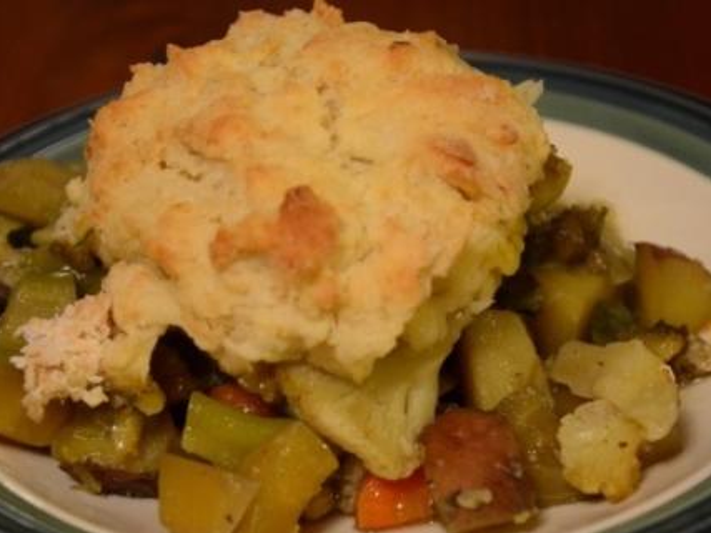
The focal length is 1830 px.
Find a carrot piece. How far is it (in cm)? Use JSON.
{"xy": [393, 502], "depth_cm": 41.9}
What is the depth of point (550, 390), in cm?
44.0
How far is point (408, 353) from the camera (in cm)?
41.5
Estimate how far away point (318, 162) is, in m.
0.42
